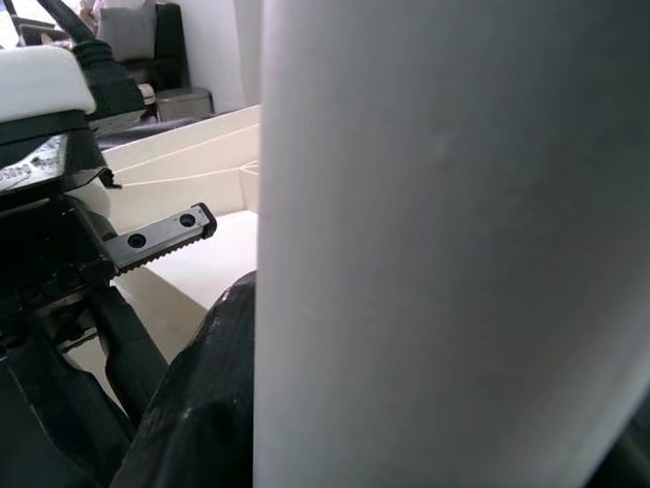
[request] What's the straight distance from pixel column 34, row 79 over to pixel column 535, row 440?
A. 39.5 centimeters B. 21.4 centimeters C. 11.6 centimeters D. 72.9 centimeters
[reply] C. 11.6 centimeters
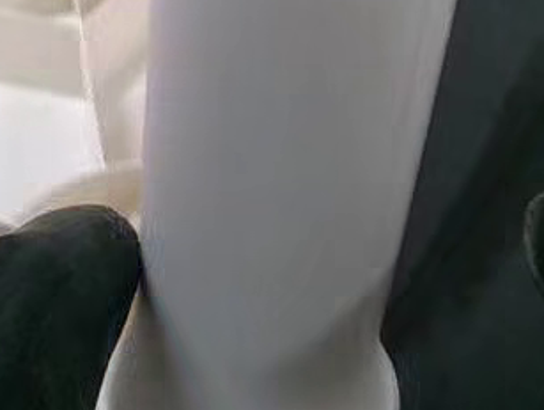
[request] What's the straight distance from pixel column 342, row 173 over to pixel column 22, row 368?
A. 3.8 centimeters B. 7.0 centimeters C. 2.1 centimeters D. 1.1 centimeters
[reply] A. 3.8 centimeters
